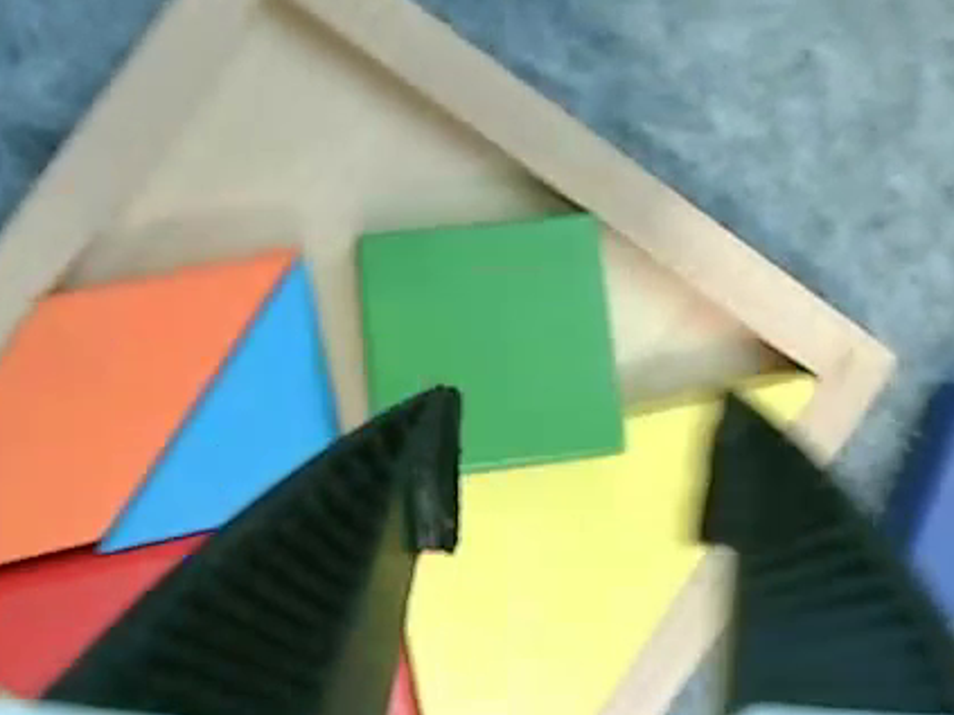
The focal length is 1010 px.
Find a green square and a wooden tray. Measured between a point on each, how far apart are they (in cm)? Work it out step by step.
Green square: pixel (490, 339), depth ≈ 15.0 cm
Wooden tray: pixel (102, 154), depth ≈ 14.1 cm
Offset across the image ≈ 5.9 cm
Depth offset = 15.0 - 14.1 = 0.9 cm
Straight-line distance = √(offset across the image² + depth offset²) = √(5.9² + 0.9²) = 6.0 cm
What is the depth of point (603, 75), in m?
0.16
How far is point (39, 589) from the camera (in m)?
0.14
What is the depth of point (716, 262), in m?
0.16
